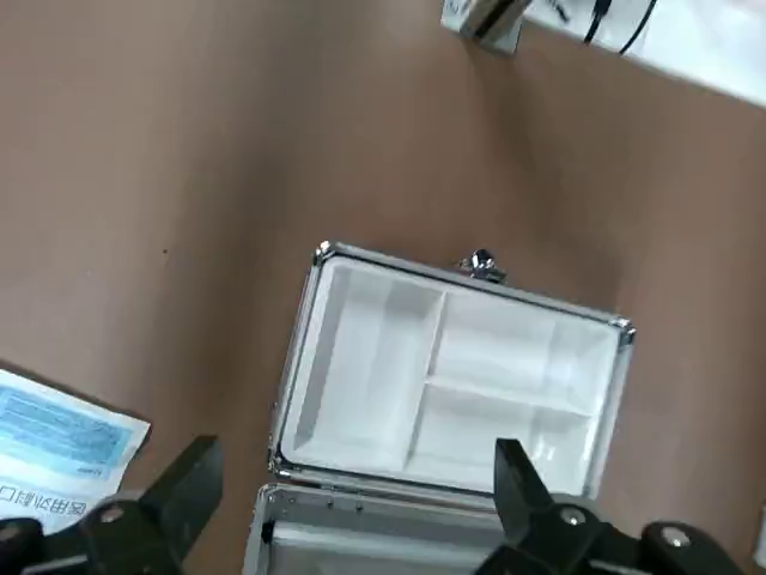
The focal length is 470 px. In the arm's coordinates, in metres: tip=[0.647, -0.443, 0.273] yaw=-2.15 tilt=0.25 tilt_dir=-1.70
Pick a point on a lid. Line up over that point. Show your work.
Lid: pixel (419, 364)
Going straight down, the gripper lands at: (321, 359)
Error right in the picture: about 0.075 m
Error up in the picture: about -0.006 m
Picture right, in the arm's axes = (cos(yaw), sin(yaw)) = (cos(-2.15), sin(-2.15)) = (-0.547, -0.837)
Picture up, in the arm's axes = (-sin(yaw), cos(yaw)) = (0.837, -0.547)
Move = error right * picture right + error up * picture up = 0.075 * (-0.547, -0.837) + (-0.006) * (0.837, -0.547) = (-0.046, -0.059) m
Target = tip + move = (0.647, -0.443) + (-0.046, -0.059) = (0.601, -0.502) m
Distance to move = sqrt((-0.046)^2 + (-0.059)^2) = 0.075 m
Lined up already (within 0.02 m)? 0.075 >= 0.02, so no
